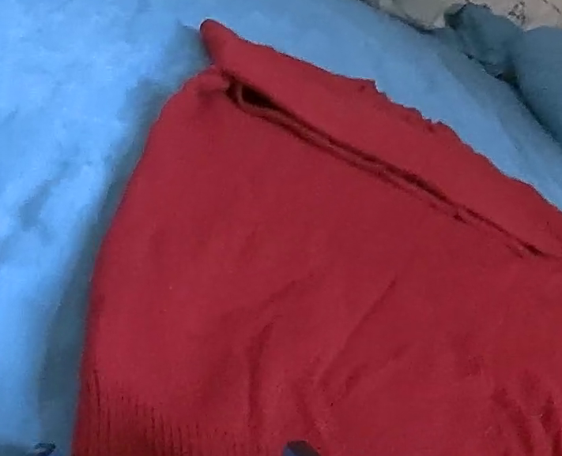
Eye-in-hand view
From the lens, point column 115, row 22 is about 44.9 cm away.
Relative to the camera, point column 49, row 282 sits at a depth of 19.8 cm.
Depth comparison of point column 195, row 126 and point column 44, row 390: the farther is point column 195, row 126.
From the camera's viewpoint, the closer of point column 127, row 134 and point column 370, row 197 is point column 127, row 134.
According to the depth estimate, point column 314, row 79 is 54.8 cm from the camera.
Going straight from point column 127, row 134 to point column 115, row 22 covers 19.1 cm.
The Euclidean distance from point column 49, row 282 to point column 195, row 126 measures 17.0 cm.
